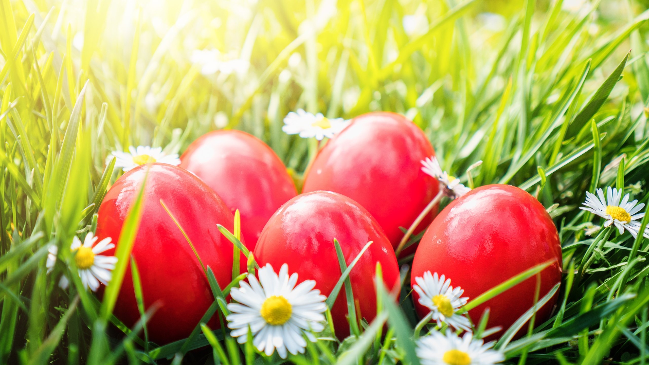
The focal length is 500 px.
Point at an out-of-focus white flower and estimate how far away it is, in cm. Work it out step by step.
Position in the image: (142, 157)
Endpoints: (107, 159), (177, 156)
Size in the image = sqrt((177 - 107)^2 + (159 - 156)^2) = 70 px
Real size ≈ 2.6 cm
Depth = focal length * real size / size in the image = 500 * 2.6 / 70 = 18.6 cm
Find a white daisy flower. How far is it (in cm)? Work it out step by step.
Position in the image: (276, 312)
Endpoints: (228, 306), (324, 315)
Size in the image = sqrt((324 - 228)^2 + (315 - 306)^2) = 96 px
Real size ≈ 2.4 cm
Depth = focal length * real size / size in the image = 500 * 2.4 / 96 = 12.5 cm
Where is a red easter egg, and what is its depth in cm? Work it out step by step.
Position in the image: (169, 247)
Endpoints: (159, 163), (180, 338)
Size in the image = sqrt((180 - 159)^2 + (338 - 163)^2) = 176 px
Real size ≈ 5.1 cm
Depth = focal length * real size / size in the image = 500 * 5.1 / 176 = 14.5 cm
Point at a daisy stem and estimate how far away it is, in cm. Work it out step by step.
Position in the image: (418, 221)
Endpoints: (394, 253), (443, 189)
Size in the image = sqrt((443 - 394)^2 + (253 - 189)^2) = 81 px
Real size ≈ 2.7 cm
Depth = focal length * real size / size in the image = 500 * 2.7 / 81 = 16.7 cm
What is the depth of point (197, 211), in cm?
14.5
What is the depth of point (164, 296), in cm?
14.0
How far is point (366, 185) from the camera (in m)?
0.176
